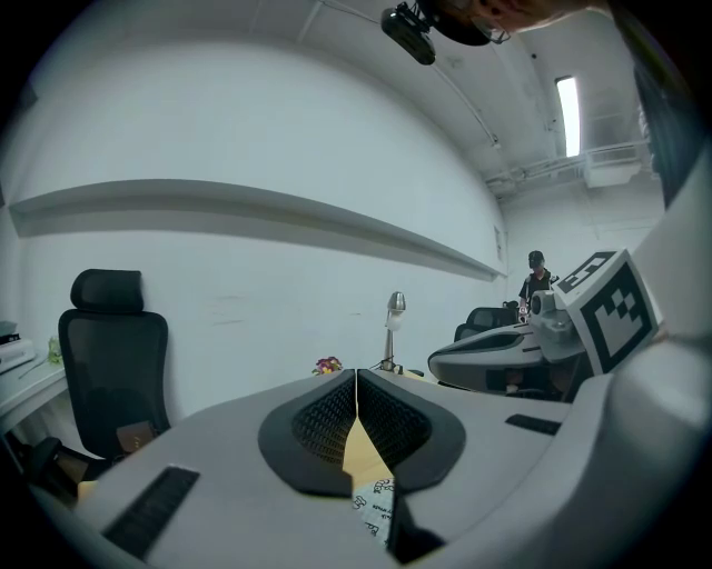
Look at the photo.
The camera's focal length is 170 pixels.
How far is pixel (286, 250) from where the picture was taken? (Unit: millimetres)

736 millimetres

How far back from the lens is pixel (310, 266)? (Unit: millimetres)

800 millimetres

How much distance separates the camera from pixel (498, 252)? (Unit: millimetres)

2228 millimetres

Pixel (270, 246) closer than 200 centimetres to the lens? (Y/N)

Y

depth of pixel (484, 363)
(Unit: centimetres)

11 centimetres

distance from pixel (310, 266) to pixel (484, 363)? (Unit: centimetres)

78 centimetres

